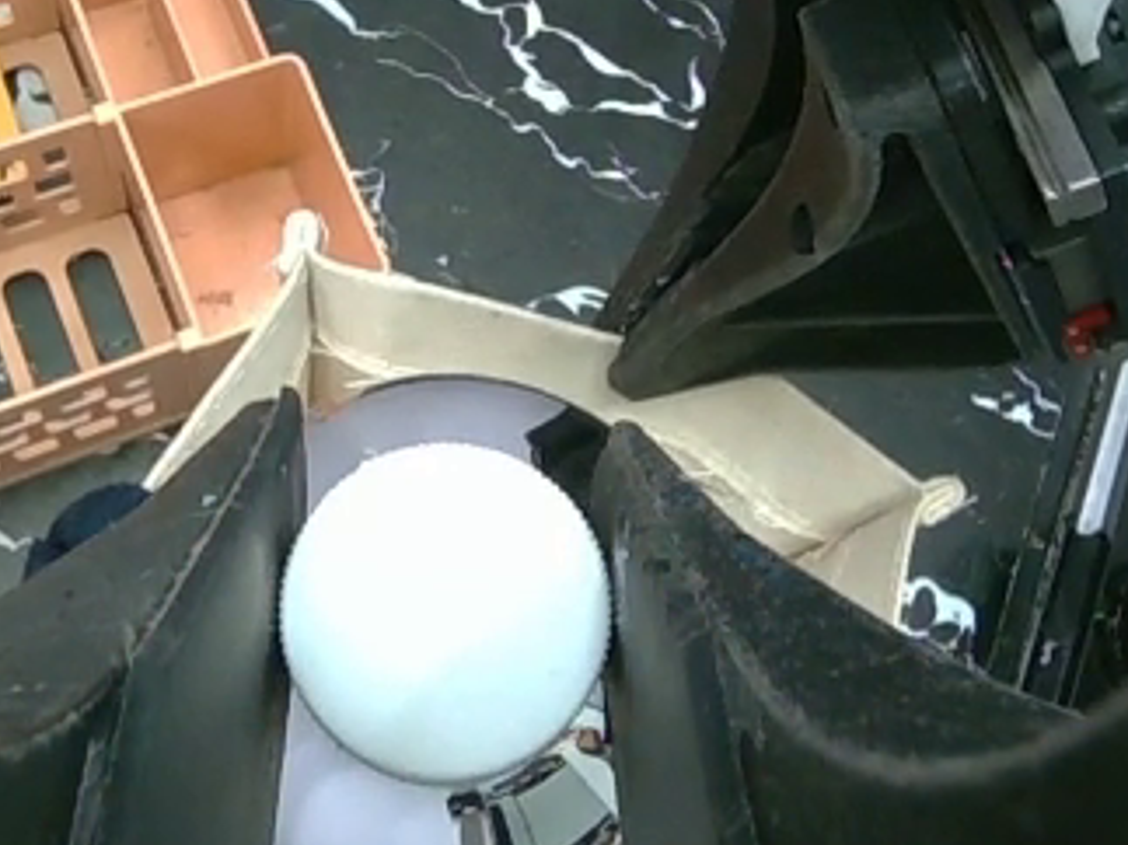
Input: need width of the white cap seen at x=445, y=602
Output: 2.9 cm, roughly.
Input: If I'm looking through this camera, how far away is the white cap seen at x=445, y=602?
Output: Its depth is about 11.7 cm.
